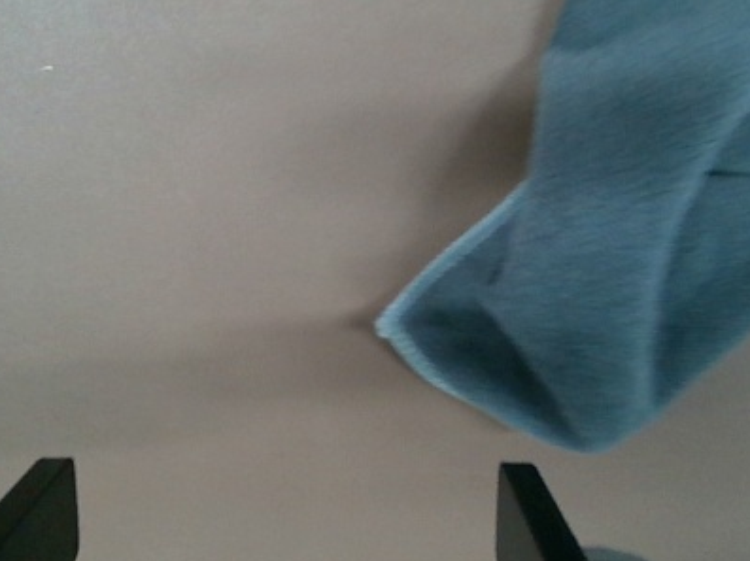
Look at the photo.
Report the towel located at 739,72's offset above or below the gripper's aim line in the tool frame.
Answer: Up 9.4 centimetres.
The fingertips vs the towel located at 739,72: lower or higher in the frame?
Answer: Lower.
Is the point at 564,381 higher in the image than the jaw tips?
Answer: Yes.
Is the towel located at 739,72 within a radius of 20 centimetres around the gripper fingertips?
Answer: Yes.
